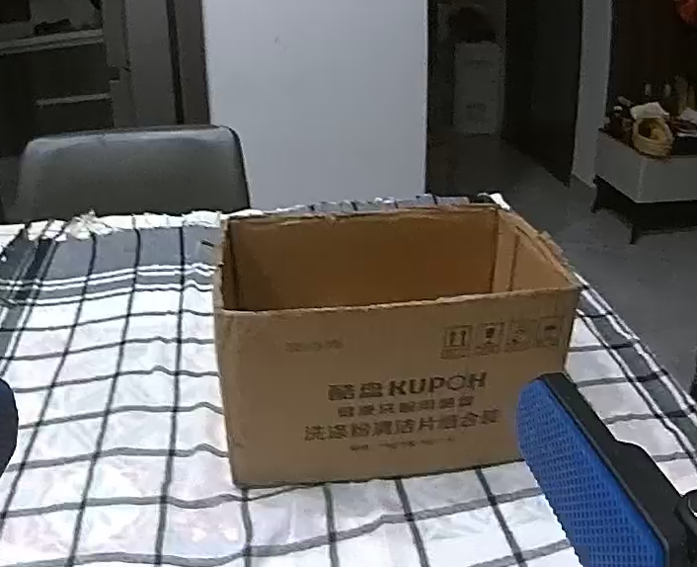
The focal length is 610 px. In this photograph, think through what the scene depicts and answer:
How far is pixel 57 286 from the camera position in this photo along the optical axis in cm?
65.8

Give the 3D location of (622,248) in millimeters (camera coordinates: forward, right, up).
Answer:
(2357, 1150, 116)

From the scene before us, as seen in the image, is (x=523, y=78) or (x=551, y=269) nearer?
(x=551, y=269)

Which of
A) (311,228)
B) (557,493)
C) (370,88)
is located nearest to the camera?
(557,493)

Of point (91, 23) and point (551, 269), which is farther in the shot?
point (91, 23)

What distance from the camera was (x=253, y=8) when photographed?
1407 mm

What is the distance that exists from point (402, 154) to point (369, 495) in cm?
135.7

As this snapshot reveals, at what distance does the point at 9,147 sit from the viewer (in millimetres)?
3213

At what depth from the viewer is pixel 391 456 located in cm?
41.3

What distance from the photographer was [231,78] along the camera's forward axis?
149.1 cm

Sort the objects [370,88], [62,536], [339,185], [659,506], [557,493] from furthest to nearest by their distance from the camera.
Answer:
[339,185] → [370,88] → [62,536] → [557,493] → [659,506]

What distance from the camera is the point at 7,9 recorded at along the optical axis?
313.4 cm

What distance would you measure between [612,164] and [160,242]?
224.1cm

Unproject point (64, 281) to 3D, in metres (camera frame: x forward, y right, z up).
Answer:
(0.674, -0.339, -0.003)

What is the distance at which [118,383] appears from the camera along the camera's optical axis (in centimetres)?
51.4

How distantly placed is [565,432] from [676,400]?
1.540 ft

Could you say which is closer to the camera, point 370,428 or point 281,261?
point 370,428

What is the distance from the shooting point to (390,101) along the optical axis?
158.7 centimetres

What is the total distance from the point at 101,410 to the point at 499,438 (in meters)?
0.32

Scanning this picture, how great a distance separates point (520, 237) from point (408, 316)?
0.521 feet

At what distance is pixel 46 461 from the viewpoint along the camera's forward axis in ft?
1.38

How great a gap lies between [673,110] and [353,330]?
2.64 meters

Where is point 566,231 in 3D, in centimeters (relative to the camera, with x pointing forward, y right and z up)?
(248.7, 93.9, 20.0)
